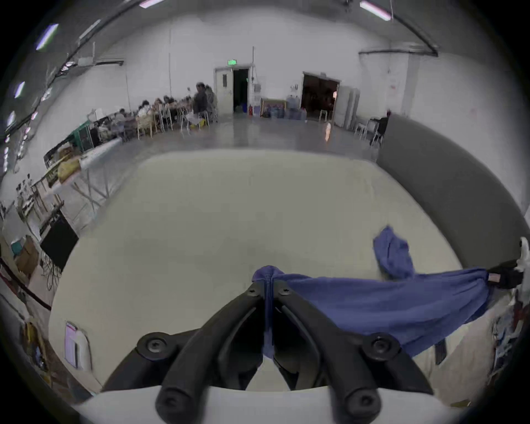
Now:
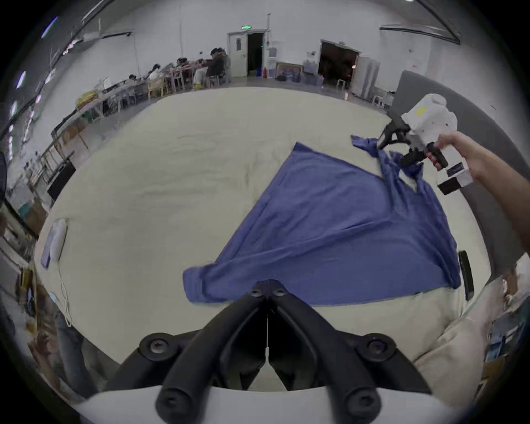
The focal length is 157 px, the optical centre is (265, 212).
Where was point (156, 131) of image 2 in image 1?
[148, 233]
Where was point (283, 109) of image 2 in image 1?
[276, 200]
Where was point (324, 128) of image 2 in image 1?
[318, 228]
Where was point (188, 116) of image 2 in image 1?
[178, 210]
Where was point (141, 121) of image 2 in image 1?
[129, 202]
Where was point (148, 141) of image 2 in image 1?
[143, 250]
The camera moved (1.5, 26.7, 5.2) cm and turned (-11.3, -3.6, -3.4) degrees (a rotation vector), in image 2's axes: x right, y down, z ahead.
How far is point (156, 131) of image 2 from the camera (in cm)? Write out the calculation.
Same point in image 1: (148, 233)
Lens distortion: too large to triangulate
Estimated depth ~ 45.9 cm
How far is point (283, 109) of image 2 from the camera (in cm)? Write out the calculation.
Same point in image 1: (276, 200)
Lens distortion: too large to triangulate
Estimated depth ~ 58.1 cm
